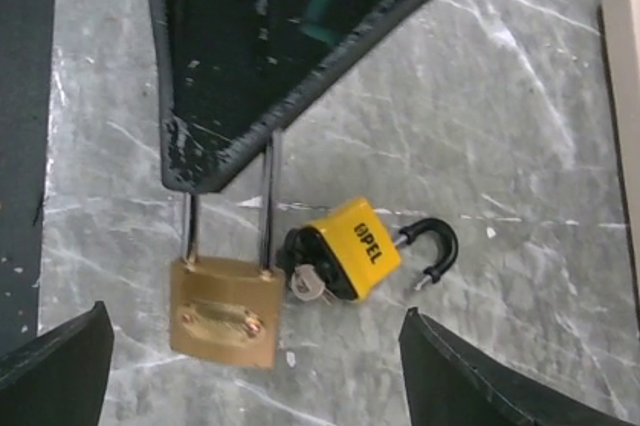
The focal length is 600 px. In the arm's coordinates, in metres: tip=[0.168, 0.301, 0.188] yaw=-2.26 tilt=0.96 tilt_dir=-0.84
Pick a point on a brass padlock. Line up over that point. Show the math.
Brass padlock: pixel (226, 301)
Where the gripper would land: (248, 326)
Offset right in the picture ≈ -0.006 m
Offset up in the picture ≈ 0.006 m
Picture right, in the arm's axes = (cos(yaw), sin(yaw)) = (cos(-2.26), sin(-2.26)) = (-0.636, -0.772)
Picture up, in the arm's axes = (-sin(yaw), cos(yaw)) = (0.772, -0.636)
Move = offset right × picture right + offset up × picture up = -0.006 × (-0.636, -0.772) + 0.006 × (0.772, -0.636) = (0.008, 0.001) m
New position = tip + move = (0.168, 0.301) + (0.008, 0.001) = (0.176, 0.302) m
Distance to move = √(0.008² + 0.001²) = 0.008 m
Lined up already (within 0.02 m)? 0.008 < 0.02, so yes
